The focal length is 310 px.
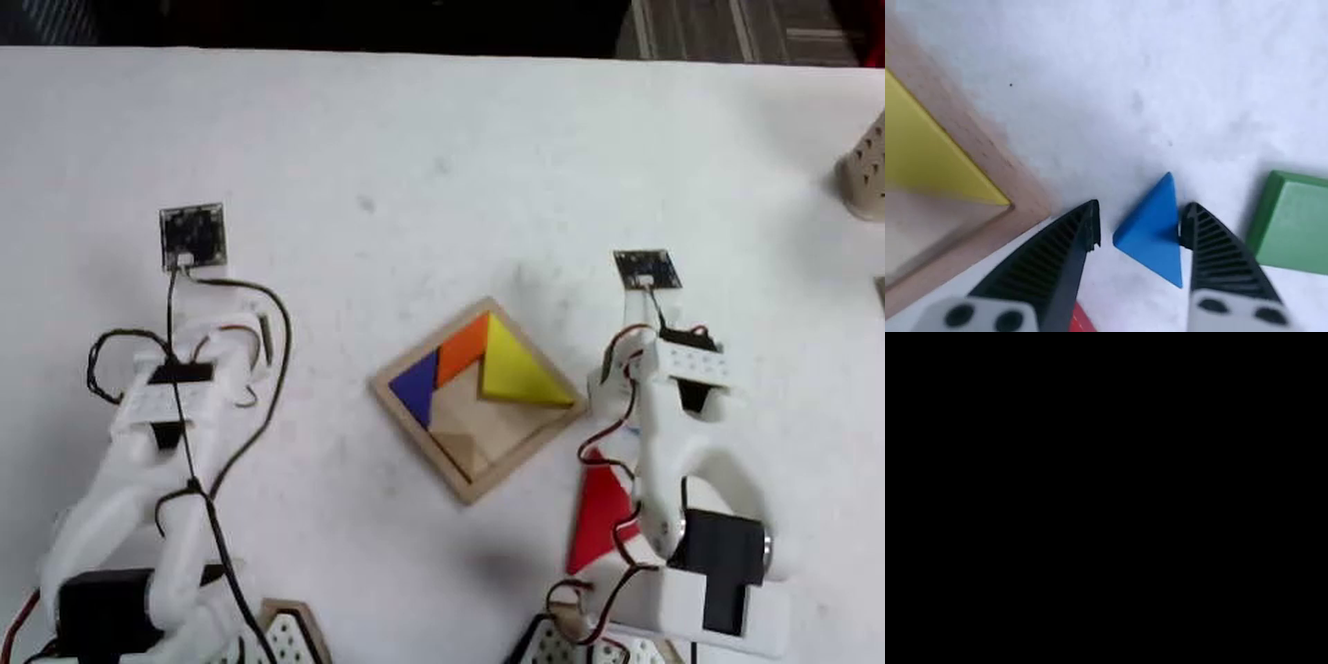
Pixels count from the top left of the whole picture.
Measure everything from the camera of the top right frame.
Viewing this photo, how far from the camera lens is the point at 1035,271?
0.09m

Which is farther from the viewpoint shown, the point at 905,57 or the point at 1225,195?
the point at 1225,195

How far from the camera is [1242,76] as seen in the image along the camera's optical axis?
9.1 centimetres

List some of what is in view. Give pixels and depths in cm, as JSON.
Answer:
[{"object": "square wooden tray", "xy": [976, 148], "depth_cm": 9.2}, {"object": "yellow triangle", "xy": [926, 153], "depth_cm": 9.3}, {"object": "small blue triangle", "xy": [1155, 231], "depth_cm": 10.9}]

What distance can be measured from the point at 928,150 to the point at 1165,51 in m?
0.07

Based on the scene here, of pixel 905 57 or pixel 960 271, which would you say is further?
pixel 960 271

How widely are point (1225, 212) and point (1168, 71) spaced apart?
5.3 centimetres

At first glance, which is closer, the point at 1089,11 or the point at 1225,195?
the point at 1089,11

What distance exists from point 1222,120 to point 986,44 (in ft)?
0.24

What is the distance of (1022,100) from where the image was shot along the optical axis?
3.75 inches

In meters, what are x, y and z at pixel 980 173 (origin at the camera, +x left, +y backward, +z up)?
(0.041, -0.095, -0.002)

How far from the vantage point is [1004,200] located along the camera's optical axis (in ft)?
0.32

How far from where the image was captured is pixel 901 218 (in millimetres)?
111

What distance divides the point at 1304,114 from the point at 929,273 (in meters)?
0.14

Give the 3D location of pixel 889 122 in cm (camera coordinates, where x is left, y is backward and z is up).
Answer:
(6.4, -8.9, 1.2)

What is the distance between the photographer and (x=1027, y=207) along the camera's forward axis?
10.0cm

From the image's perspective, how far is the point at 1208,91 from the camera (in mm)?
93

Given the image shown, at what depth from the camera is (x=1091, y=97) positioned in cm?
9.4
